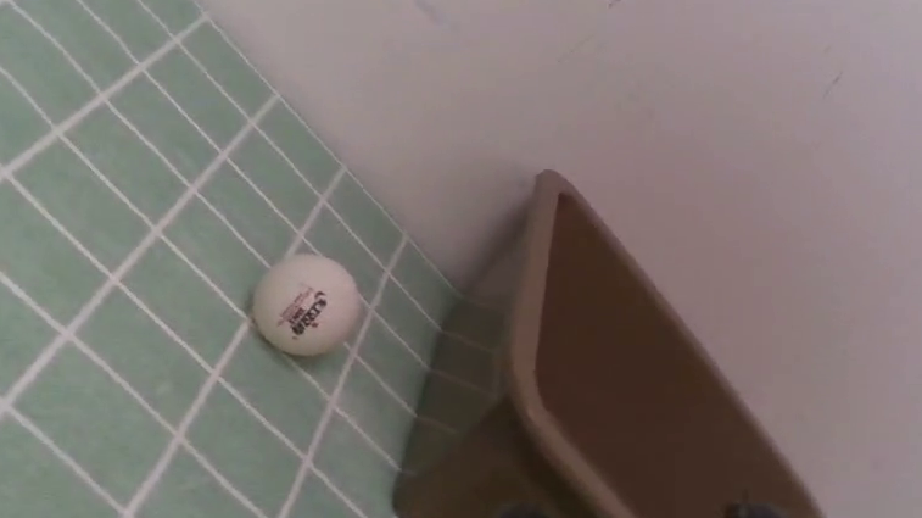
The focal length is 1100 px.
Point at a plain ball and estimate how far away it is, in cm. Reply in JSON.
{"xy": [305, 294], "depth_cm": 41.9}
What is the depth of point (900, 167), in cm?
58.6
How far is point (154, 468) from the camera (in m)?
0.35
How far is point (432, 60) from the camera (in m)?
0.56
